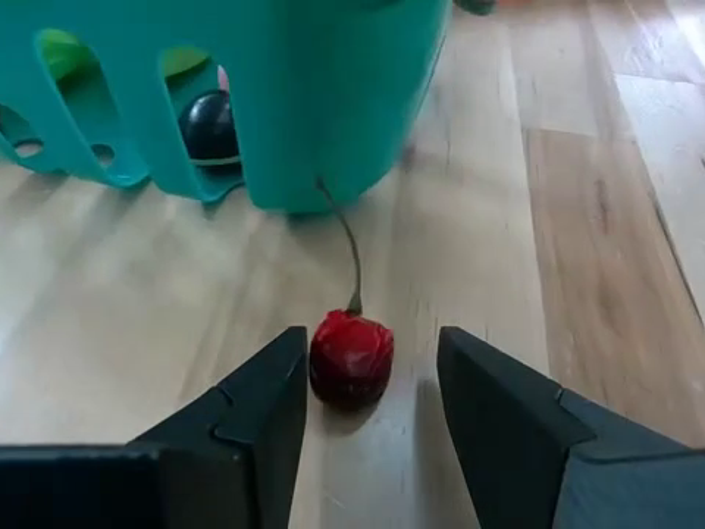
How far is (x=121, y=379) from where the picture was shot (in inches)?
4.34

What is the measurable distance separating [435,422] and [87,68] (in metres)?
0.17

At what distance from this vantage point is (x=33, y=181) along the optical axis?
0.487 ft

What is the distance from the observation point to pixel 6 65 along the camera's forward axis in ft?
0.33

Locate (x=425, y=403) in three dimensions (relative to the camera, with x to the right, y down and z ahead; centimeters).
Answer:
(1.7, 3.3, 11.2)

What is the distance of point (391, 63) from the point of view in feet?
0.33

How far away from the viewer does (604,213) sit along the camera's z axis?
0.514ft

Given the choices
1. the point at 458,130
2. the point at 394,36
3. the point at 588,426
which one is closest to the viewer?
the point at 588,426

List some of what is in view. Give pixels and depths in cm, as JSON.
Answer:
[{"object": "thin stem", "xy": [357, 279], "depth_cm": 13.3}, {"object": "teal basket", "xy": [262, 88], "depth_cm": 9.6}]

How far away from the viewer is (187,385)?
0.363 feet

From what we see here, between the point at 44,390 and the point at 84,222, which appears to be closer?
the point at 44,390

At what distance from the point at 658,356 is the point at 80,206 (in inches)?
6.68

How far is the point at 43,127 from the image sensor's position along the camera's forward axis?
0.12 meters

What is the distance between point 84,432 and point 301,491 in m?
0.05

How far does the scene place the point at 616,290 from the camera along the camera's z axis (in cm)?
13.7

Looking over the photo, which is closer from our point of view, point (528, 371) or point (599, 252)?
point (528, 371)

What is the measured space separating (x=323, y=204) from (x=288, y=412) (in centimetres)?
6.8

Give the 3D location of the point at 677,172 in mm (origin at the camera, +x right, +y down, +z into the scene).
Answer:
(116, -33, 173)
